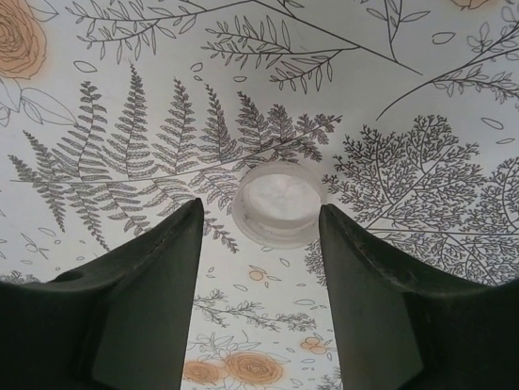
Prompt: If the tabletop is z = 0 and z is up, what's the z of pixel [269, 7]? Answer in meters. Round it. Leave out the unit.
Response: 0.00

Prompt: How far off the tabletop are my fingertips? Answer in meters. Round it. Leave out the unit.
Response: 0.02

